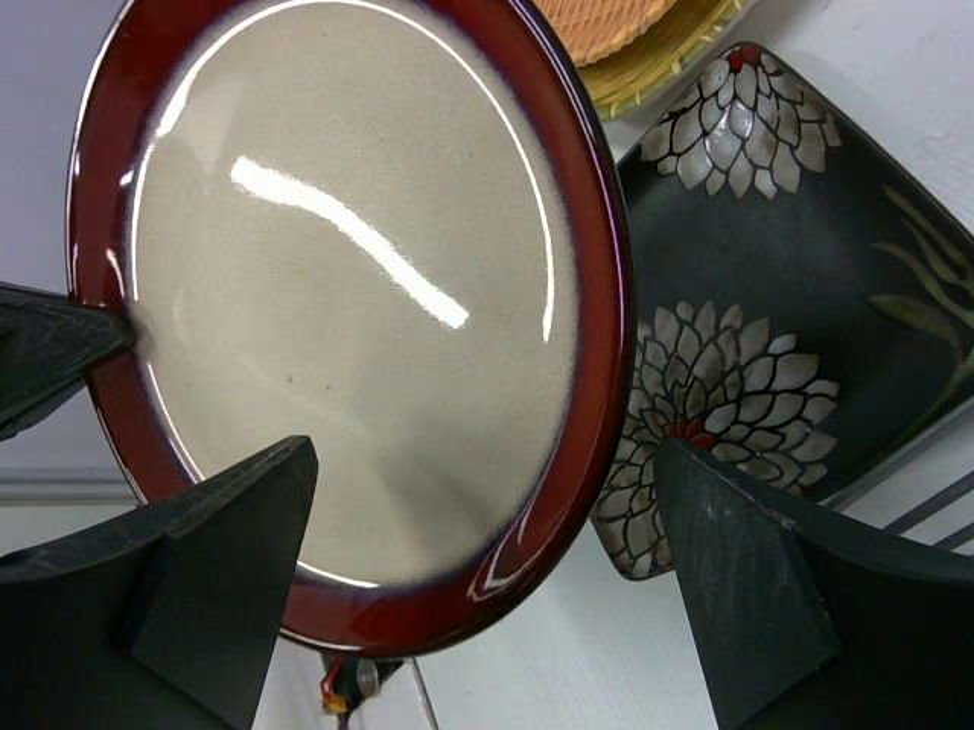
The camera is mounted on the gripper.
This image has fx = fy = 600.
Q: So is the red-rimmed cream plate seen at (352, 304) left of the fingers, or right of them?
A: left
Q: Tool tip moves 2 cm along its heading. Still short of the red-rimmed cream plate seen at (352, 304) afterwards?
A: yes
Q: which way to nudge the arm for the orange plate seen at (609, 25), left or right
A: right
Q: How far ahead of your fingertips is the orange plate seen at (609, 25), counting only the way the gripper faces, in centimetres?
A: 26.8 cm
